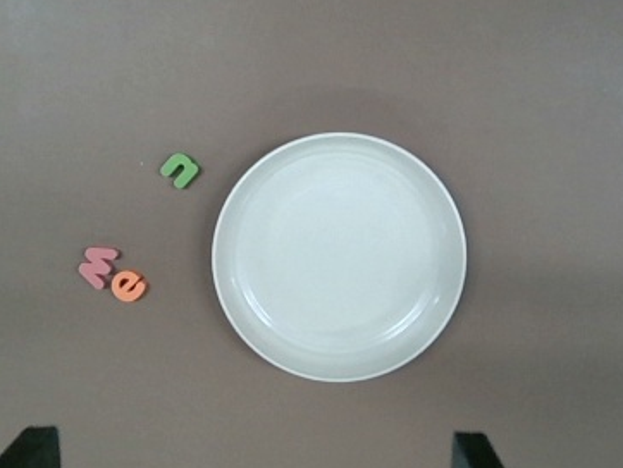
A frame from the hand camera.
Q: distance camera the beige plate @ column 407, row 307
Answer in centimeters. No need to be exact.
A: 55
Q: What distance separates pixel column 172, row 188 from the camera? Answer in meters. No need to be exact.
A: 0.54
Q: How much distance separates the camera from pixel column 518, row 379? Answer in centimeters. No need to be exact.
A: 56
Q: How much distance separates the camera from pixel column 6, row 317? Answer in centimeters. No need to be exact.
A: 55
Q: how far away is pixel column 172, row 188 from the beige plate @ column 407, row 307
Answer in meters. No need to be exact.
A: 0.21
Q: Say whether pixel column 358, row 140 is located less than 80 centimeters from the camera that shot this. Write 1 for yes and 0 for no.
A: 1
